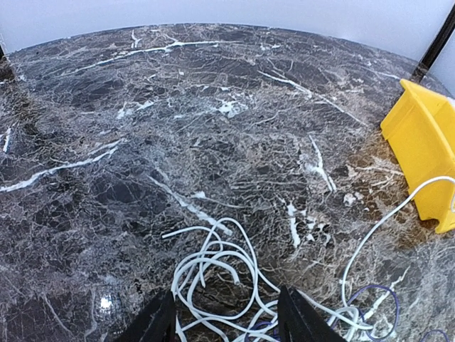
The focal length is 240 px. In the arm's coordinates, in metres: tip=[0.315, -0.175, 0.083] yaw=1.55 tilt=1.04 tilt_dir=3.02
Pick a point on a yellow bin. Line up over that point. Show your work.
Yellow bin: pixel (417, 127)
Spot straight below the gripper: (210, 309)
Error right in the picture: about 0.230 m
Error up in the picture: about 0.155 m
Picture right, in the arm's axes = (cos(yaw), sin(yaw)) = (cos(1.55), sin(1.55)) = (0.021, 1.000)
Picture up, in the arm's axes = (-sin(yaw), cos(yaw)) = (-1.000, 0.021)
Move = error right * picture right + error up * picture up = 0.230 * (0.021, 1.000) + 0.155 * (-1.000, 0.021) = (-0.150, 0.233) m
Target = tip + move = (0.315, -0.175) + (-0.150, 0.233) = (0.165, 0.058) m
Distance to move = sqrt((-0.150)^2 + 0.233^2) = 0.277 m
Lined up to begin with (within 0.02 m)? 0.277 >= 0.02, so no
